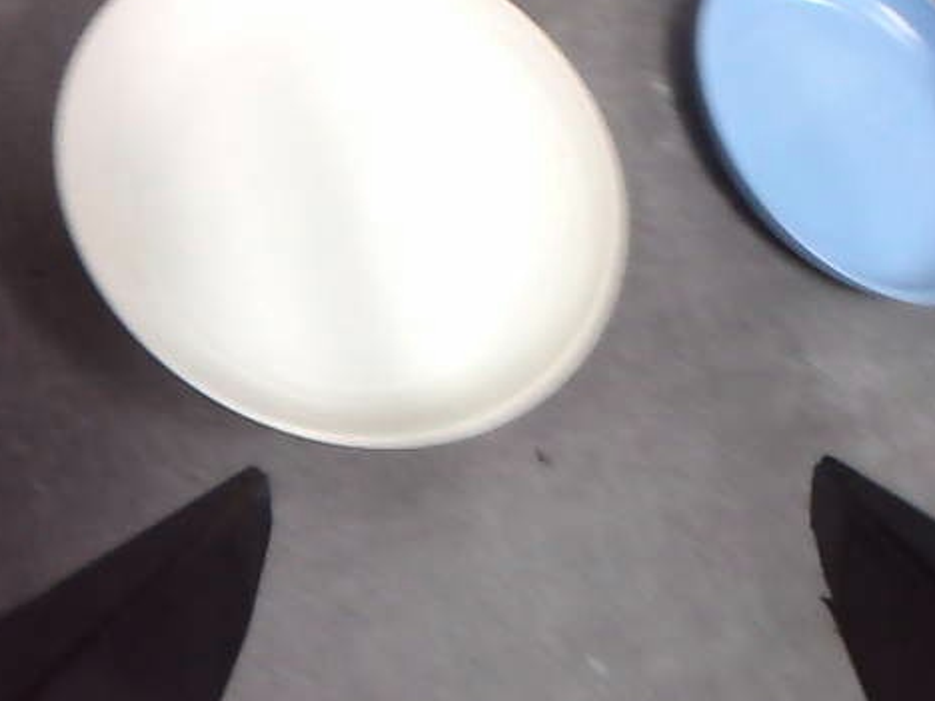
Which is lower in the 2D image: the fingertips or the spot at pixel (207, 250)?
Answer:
the fingertips
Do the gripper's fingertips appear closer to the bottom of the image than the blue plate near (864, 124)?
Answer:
yes
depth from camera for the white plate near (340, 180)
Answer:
around 34.4 centimetres
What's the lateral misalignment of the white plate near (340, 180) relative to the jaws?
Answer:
left by 7.8 centimetres
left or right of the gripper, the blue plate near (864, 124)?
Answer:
right
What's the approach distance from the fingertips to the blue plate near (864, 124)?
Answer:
around 36.8 centimetres
